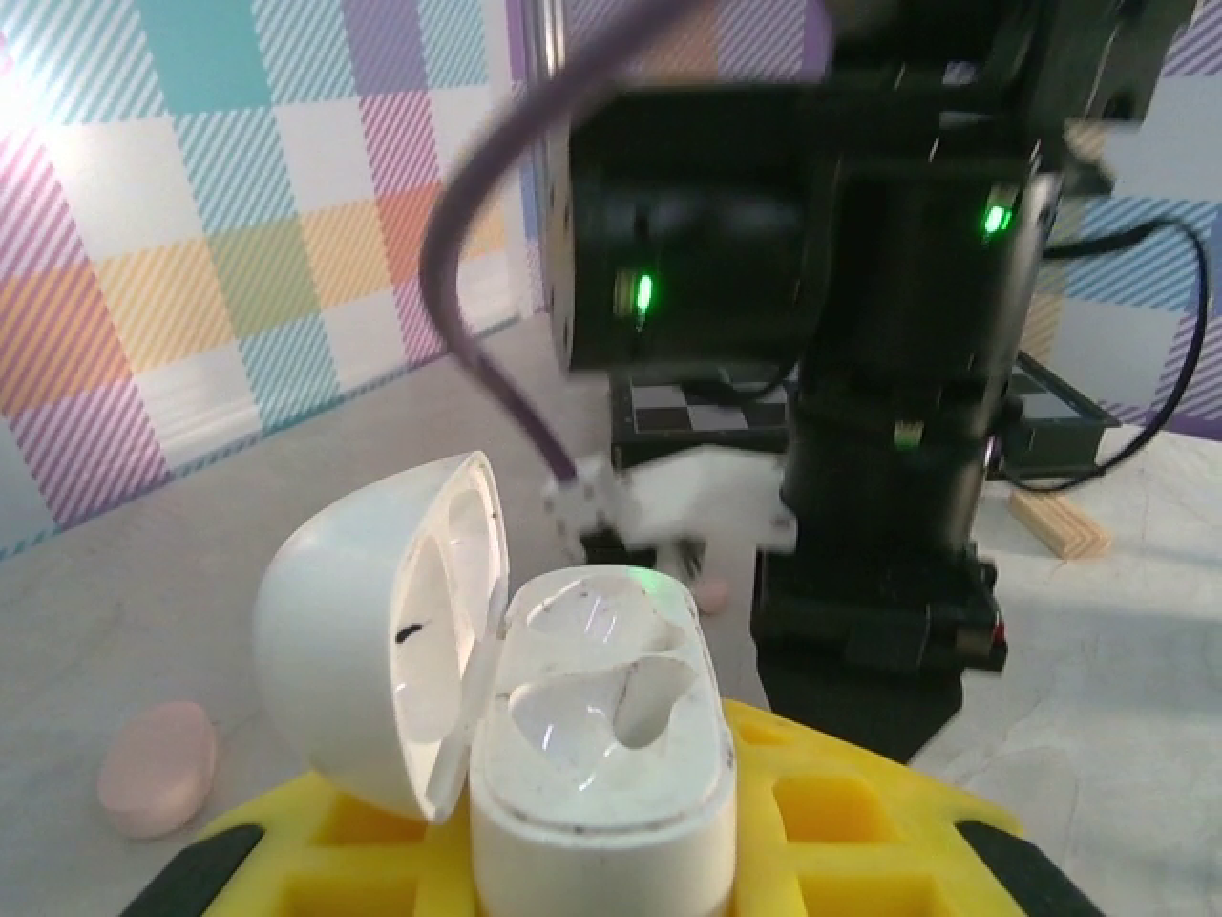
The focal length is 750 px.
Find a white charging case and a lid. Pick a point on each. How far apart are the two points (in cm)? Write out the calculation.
White charging case: at (566, 698), depth ≈ 6.4 cm
Lid: at (384, 597), depth ≈ 5.3 cm
Difference in the image plane ≈ 1.6 cm
Depth difference = 6.4 - 5.3 = 1.1 cm
Total distance = √(difference in the image plane² + depth difference²) = √(1.6² + 1.1²) = 1.9 cm
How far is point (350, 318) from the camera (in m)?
0.726
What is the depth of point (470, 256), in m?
0.844
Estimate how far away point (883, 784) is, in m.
0.066
